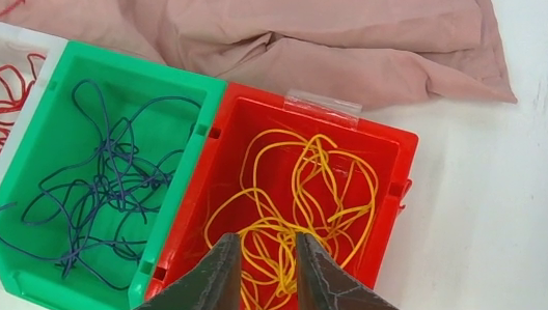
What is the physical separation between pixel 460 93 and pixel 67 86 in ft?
0.892

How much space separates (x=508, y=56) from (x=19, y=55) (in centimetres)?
36.9

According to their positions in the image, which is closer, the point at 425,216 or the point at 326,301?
the point at 326,301

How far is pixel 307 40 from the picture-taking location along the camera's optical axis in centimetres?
34.2

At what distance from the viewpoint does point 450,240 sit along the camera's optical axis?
30.8 centimetres

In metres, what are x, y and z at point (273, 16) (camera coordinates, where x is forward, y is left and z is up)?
(0.350, 0.000, 0.105)

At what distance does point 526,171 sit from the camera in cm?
31.4

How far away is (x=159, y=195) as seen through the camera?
0.345 m

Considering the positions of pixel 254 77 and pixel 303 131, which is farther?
pixel 254 77

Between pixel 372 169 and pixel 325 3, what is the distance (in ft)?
0.476

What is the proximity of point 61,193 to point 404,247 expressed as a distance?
25.1 centimetres

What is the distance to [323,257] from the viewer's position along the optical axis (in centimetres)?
11.4

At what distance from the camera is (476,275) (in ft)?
0.978

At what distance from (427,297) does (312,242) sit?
0.206 meters

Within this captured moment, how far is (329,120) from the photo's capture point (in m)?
0.267

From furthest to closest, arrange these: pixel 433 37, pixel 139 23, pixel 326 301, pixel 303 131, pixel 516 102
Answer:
pixel 139 23, pixel 433 37, pixel 516 102, pixel 303 131, pixel 326 301

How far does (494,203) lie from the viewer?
31.0 cm

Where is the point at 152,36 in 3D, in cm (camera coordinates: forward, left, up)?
(38.3, 10.2, 9.9)

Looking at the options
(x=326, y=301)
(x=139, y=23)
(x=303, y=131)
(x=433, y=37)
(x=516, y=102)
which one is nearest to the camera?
(x=326, y=301)

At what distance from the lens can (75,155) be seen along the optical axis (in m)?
0.332

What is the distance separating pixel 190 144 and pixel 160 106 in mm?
79

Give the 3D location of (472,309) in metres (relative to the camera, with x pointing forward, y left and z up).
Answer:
(0.292, -0.133, -0.103)

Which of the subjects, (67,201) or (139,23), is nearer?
(67,201)
